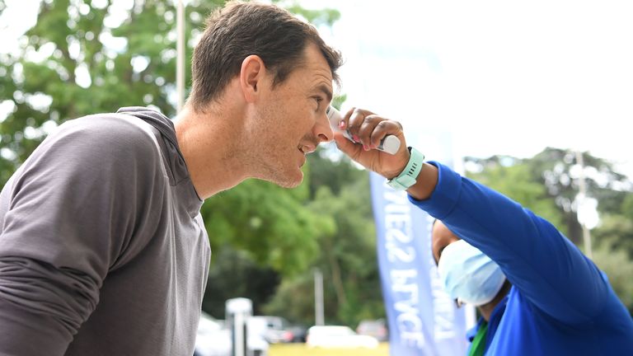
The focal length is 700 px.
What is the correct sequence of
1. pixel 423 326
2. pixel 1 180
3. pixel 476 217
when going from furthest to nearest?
pixel 1 180 → pixel 423 326 → pixel 476 217

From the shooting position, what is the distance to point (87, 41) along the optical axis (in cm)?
1212

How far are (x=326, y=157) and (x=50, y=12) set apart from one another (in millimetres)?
31706

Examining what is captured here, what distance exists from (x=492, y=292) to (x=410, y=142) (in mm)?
4305

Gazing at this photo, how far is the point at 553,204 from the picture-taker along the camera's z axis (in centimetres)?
3400

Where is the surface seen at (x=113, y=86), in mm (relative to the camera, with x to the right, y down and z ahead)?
(-3325, -1490, 11375)

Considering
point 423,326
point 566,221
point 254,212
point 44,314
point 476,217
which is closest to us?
point 44,314

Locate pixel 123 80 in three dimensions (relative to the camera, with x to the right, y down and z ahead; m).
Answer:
(-3.38, -1.71, 12.16)

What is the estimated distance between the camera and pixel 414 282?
6.55 m

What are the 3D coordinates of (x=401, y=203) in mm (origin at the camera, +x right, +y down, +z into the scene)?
(817, 249, 6656)

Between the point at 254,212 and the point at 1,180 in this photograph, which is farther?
the point at 254,212

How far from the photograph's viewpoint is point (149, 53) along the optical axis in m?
11.5

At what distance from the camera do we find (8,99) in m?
11.7

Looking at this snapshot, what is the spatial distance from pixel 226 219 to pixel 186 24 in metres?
3.70

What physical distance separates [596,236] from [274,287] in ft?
62.2

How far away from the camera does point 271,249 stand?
48.3ft

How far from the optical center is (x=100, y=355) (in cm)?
125

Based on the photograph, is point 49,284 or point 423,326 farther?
point 423,326

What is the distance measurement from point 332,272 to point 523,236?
4008cm

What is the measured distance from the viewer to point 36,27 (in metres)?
12.1

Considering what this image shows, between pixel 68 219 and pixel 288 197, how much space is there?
1352 cm

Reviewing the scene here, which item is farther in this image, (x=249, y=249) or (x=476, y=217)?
(x=249, y=249)

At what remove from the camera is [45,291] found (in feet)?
3.45
